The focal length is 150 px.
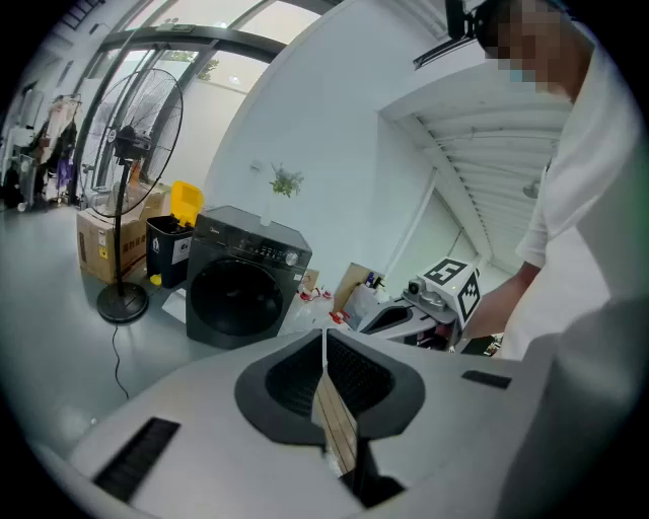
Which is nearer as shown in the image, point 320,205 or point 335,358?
point 335,358

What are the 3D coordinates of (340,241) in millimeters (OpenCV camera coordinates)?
(167, -174, 1583)

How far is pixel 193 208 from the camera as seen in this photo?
1046 millimetres

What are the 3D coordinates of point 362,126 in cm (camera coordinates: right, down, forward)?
(37.4, -129.4, 119.9)

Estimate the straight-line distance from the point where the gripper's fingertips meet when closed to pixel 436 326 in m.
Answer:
0.134

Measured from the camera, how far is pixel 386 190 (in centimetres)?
152.0

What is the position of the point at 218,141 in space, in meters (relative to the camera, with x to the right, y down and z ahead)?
(-0.918, -1.021, 0.980)

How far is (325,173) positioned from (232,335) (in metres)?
1.464

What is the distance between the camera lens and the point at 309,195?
1.327 m

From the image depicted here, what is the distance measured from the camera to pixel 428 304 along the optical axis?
0.174 metres

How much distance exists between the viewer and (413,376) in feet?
0.166

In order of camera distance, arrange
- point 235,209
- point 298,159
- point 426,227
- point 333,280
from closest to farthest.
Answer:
point 235,209 → point 298,159 → point 333,280 → point 426,227

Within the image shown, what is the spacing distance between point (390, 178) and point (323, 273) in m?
1.273

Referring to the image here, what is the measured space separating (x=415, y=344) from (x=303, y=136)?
1544 millimetres

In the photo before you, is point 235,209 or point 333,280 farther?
point 333,280

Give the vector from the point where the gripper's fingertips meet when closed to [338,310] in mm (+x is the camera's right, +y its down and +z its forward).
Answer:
(172, 620, 1793)

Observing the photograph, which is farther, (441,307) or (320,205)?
(320,205)

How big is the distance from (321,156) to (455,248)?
121.70 inches

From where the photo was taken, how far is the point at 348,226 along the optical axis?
1548mm

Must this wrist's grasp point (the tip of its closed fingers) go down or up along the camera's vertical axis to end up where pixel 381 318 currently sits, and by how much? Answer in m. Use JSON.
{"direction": "down", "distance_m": 0.034}

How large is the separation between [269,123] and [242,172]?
490 mm

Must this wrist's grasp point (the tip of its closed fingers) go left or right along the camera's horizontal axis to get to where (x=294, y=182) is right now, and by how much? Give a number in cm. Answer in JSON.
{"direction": "left", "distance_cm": 17.4}

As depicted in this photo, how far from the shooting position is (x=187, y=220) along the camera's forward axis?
106.4 cm

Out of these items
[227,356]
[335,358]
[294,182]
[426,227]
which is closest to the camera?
[227,356]

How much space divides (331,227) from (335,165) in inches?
23.25

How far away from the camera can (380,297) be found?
65.64 inches

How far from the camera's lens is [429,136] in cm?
127.6
